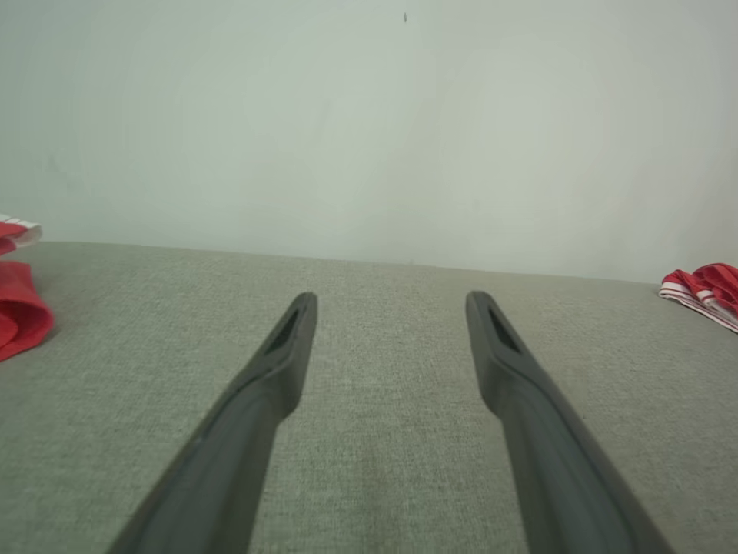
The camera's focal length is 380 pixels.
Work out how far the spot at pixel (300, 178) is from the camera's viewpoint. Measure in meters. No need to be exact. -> About 0.48 meters.
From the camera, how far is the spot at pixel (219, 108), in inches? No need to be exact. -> 17 inches.
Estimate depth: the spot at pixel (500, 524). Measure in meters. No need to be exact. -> Looks like 0.15 meters.
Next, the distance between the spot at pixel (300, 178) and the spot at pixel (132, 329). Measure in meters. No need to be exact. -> My estimate is 0.30 meters.
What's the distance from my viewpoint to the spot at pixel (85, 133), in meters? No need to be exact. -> The depth is 0.43 meters.
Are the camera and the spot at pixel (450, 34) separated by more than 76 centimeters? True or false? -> false
